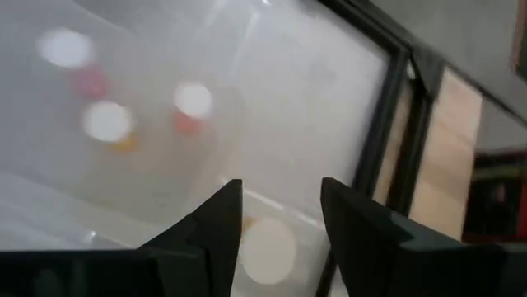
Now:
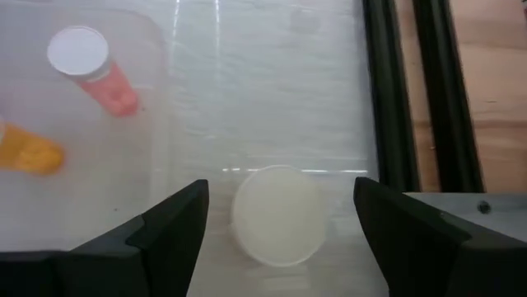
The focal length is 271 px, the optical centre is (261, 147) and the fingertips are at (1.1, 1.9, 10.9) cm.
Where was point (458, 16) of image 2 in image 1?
[428, 158]
